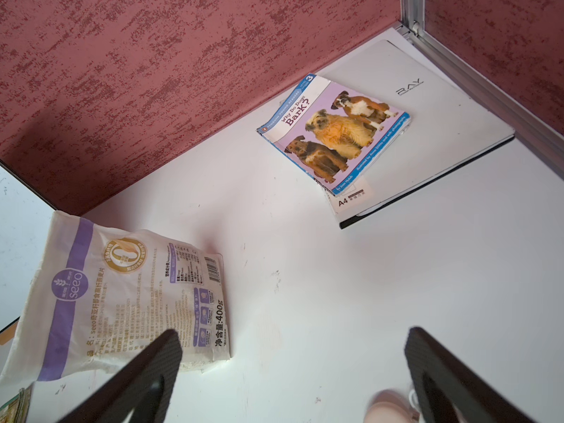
1. Figure out whether the spot at pixel (105,80) or the spot at pixel (424,302) is nearer the camera.
the spot at pixel (424,302)
2. Give me the depth of the spot at pixel (516,23). Give it in m.
approximately 0.295 m
3. Could you estimate how far the spot at pixel (322,48) is from the camera? Give it in m.
approximately 0.522 m
4. Where along the depth axis is the spot at pixel (242,91), counting from the camera? Give it in m.
approximately 0.564 m
5. Which has the larger depth value, the spot at pixel (137,82) or the spot at pixel (55,310)?
the spot at pixel (137,82)
